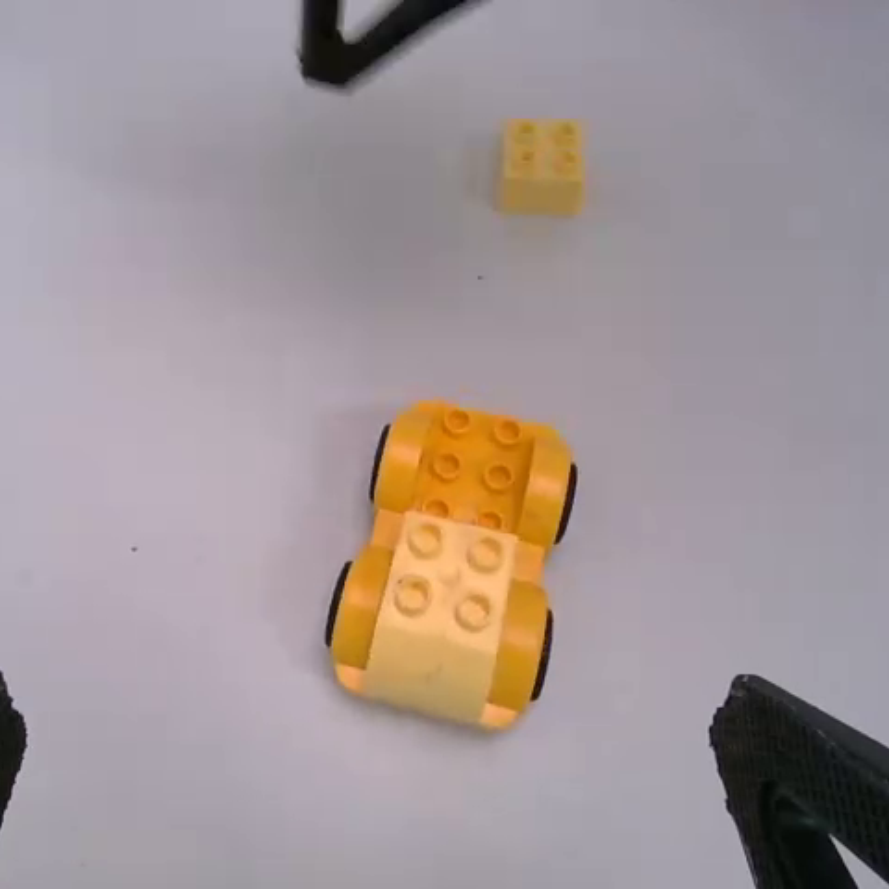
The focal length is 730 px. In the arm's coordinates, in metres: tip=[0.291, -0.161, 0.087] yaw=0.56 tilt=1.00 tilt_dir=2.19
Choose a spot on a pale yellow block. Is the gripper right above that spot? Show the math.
Pale yellow block: at (438, 634)
Spot straight below the gripper: (405, 800)
Gap right in the image ≈ 0.011 m
Gap up in the image ≈ 0.034 m
Image right, in the arm's axes = (cos(yaw), sin(yaw)) = (cos(0.56), sin(0.56)) = (0.847, 0.531)
Image up, in the arm's axes = (-sin(yaw), cos(yaw)) = (-0.531, 0.847)
Move = gap right × image right + gap up × image up = 0.011 × (0.847, 0.531) + 0.034 × (-0.531, 0.847) = (-0.009, 0.035) m
Target = tip + move = (0.291, -0.161) + (-0.009, 0.035) = (0.282, -0.126) m
Distance to move = √((-0.009)² + 0.035²) = 0.036 m
Lined up (within 0.02 m)? 0.036 ≥ 0.02, so no
